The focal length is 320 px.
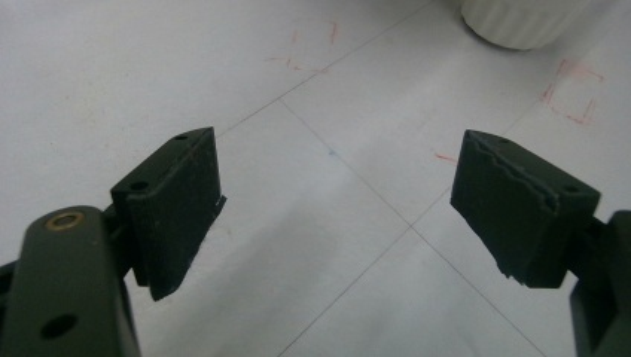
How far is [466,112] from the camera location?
173 millimetres

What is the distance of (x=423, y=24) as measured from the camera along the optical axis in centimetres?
20.3

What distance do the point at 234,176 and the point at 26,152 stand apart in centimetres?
9.6

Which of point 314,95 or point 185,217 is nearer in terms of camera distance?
point 185,217

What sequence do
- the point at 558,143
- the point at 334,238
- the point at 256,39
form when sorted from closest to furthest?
the point at 334,238 < the point at 558,143 < the point at 256,39

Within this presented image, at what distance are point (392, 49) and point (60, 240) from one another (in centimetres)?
18.4

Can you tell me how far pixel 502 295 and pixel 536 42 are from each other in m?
0.146

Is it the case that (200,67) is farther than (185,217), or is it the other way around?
(200,67)

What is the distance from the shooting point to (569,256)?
0.234ft

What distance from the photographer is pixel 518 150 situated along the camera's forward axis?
0.277ft

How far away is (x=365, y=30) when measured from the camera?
19.8 cm

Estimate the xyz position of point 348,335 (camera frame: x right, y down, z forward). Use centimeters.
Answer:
(1.3, 5.9, 12.1)

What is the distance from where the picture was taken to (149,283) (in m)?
0.075

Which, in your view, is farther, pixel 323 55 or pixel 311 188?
pixel 323 55

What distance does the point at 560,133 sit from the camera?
0.550 feet

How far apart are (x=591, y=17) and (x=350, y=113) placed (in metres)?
0.185

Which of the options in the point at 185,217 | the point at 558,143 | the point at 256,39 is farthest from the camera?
the point at 256,39

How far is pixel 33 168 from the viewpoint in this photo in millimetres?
143

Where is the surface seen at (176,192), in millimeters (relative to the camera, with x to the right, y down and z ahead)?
(-33, 4, 77)

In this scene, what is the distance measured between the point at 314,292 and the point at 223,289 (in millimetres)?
36

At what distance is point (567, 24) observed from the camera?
0.579 feet

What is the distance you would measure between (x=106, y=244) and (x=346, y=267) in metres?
0.091

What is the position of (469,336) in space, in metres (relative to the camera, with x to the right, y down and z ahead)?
(0.060, 0.061, 0.123)
